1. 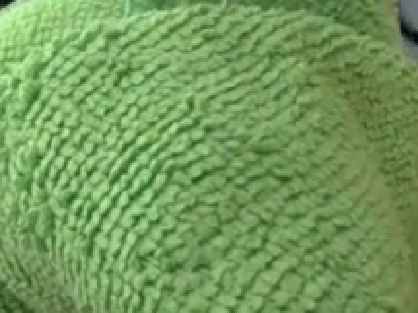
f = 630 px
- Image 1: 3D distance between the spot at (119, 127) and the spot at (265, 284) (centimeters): 3
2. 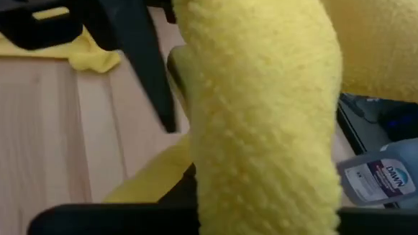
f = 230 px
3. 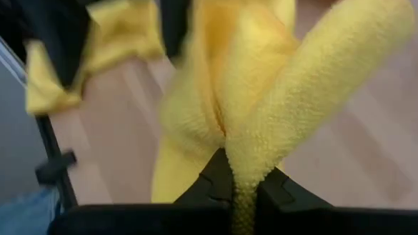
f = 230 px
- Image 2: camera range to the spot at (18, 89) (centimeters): 31
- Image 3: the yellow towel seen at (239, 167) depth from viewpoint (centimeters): 9
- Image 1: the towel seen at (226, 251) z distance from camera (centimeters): 7
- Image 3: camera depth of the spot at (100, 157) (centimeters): 36
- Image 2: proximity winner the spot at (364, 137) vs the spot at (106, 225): spot at (106, 225)
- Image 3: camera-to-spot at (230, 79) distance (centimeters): 11
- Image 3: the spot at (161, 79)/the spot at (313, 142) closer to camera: spot at (313, 142)
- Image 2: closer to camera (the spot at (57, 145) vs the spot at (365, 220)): spot at (365, 220)
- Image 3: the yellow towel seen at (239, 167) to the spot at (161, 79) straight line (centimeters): 33
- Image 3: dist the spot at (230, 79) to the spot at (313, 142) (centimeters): 27
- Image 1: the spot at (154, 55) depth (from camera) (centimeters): 9
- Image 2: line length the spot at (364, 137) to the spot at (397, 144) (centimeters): 16
